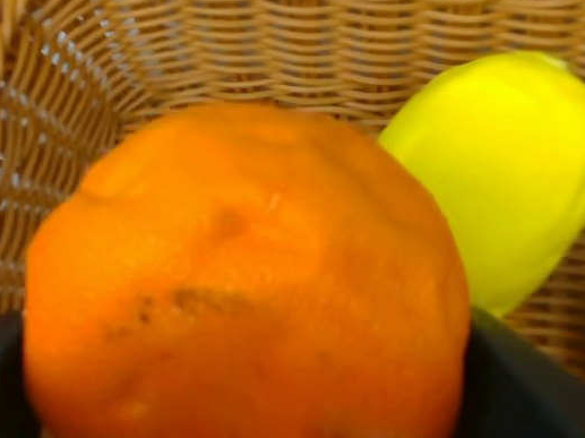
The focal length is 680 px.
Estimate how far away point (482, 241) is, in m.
0.174
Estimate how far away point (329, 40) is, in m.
0.226
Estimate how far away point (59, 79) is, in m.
0.224
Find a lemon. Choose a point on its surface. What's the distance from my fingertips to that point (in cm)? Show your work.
Where the fingertips would meet: pixel (250, 346), depth ≈ 12.0 cm
Lemon: pixel (501, 168), depth ≈ 17.4 cm
Ahead = object depth − fingertip depth = 17.4 − 12.0 = 5.4 cm
Right of the fingertips ≈ 6.6 cm
Down from the fingertips ≈ -3.2 cm
Total distance = √(ahead² + right² + down²) = √(5.4² + 6.6² + (-3.2)²) = 9.1 cm
